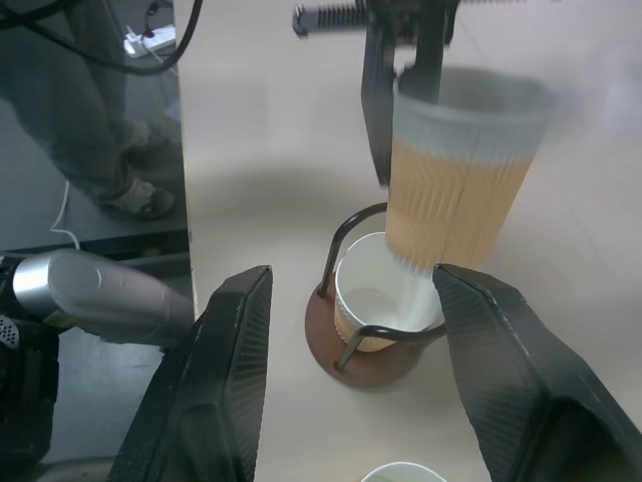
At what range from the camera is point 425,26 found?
0.16 metres

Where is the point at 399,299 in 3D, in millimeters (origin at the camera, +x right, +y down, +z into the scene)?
(73, 51, 345)

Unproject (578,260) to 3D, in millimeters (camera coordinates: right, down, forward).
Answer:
(256, 19, 383)

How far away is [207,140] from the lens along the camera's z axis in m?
0.41

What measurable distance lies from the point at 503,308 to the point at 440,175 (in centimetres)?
9.1

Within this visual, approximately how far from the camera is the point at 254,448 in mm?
72

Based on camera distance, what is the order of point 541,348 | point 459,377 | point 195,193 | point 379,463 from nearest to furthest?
point 541,348 → point 459,377 → point 379,463 → point 195,193

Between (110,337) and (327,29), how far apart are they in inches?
17.33

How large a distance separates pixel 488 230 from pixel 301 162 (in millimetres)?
264

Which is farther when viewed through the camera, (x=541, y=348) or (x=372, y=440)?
(x=372, y=440)

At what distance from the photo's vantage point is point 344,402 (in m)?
0.30

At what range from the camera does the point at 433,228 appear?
171mm

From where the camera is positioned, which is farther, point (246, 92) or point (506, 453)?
point (246, 92)

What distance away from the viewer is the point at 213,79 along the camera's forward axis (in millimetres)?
445

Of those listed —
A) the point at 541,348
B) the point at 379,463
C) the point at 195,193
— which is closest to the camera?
the point at 541,348

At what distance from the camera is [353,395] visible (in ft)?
1.01

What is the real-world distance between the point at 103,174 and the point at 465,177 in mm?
1070

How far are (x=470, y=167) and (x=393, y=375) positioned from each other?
215 mm

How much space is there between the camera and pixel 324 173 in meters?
0.40

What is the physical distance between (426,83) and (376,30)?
0.102 ft

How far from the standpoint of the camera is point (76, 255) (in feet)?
1.42

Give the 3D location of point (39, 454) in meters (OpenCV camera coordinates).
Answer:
(-0.252, 0.194, 0.356)

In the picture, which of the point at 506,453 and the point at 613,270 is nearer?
the point at 506,453
